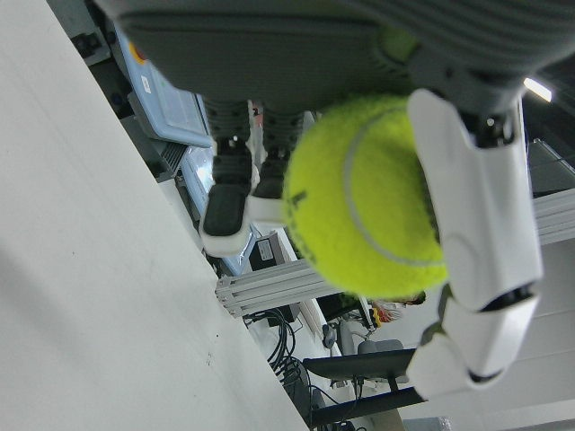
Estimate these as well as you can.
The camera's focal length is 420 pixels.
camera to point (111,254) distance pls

Approximately 459 mm.

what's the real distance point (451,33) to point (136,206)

Roughly 515 mm.

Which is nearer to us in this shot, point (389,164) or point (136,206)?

It's point (389,164).

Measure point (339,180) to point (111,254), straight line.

413 mm

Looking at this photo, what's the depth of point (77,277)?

Point (77,277) sits about 403 mm away.

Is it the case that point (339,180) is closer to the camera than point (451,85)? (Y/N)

N

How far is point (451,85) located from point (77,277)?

~414 mm

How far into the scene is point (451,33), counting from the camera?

Point (451,33) sits about 61 mm away.

